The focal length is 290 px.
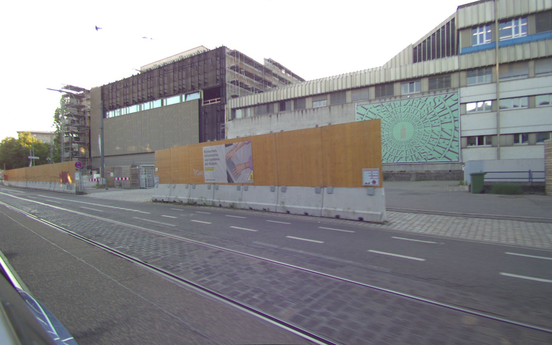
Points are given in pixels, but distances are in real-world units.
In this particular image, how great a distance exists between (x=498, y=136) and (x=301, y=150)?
2333 centimetres

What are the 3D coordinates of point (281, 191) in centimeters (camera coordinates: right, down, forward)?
(37, 74, 1084)

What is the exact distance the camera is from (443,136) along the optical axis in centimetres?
2688

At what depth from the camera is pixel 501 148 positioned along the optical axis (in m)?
24.6

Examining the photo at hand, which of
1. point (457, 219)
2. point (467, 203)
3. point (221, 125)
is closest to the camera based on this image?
point (457, 219)

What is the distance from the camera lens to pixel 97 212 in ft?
40.1

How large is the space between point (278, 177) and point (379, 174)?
12.7ft

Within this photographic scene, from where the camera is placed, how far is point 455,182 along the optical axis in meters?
22.9

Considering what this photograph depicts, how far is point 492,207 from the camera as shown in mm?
10146

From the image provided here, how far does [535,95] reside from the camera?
23.7 metres

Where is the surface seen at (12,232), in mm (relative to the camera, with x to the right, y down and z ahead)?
(-6987, 1600, 7730)

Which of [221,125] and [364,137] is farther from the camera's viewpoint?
[221,125]

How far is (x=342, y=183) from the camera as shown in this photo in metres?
9.26

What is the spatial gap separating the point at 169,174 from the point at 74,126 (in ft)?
190

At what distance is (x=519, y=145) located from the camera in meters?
24.3

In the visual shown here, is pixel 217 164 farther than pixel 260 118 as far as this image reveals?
No

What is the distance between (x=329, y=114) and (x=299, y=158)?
2396 centimetres

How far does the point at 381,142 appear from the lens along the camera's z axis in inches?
328

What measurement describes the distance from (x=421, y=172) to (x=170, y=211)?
73.0 feet

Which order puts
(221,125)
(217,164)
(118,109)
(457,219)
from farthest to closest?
(118,109)
(221,125)
(217,164)
(457,219)

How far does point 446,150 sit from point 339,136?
2248 cm

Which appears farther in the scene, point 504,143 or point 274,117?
point 274,117

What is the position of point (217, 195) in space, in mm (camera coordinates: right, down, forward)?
(-2535, 1068, 13421)
